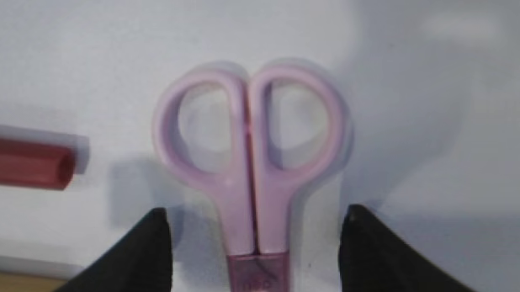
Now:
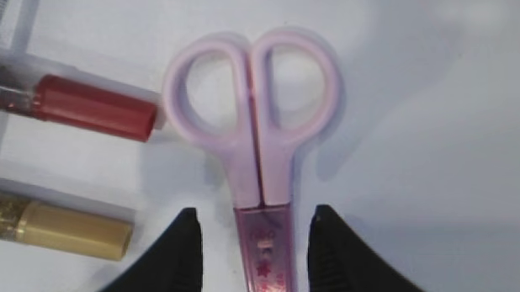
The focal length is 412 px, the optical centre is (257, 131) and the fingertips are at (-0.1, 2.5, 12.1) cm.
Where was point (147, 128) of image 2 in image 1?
[60, 175]
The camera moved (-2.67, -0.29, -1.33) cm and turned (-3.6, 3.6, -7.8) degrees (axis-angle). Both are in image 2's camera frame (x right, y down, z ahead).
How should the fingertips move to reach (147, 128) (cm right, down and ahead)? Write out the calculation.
In image 1: (60, 175)
Lens distortion: small
Without the rotation = (60, 175) rotated by (3.6, -3.6, 7.8) degrees = (25, 120)
Parallax in x = 25 - 147 = -122 px
Pixels from centre = 25 - 257 = -232 px
Depth = (focal length · move right - pixels from centre · move ahead) / parallax = (412 · (-2.67) - (-232) · (-1.33)) / (-122) = (-1100.04 - 308.56) / (-122) = -1408.6 / (-122) = 11.5 cm
Right of the camera = (x - centre x) · depth / focal length = (147 - 257) · 11.5 / 412 = -3.1 cm
Down from the camera = (y - centre y) · depth / focal length = (128 - 131) · 11.5 / 412 = -0.1 cm
Offset = (right, down, depth) - fingertips = (-3.1, -0.1, 11.5) - (-0.1, 2.5, 12.1) = (-3.0, -2.6, -0.6) cm
Between the fingers? no
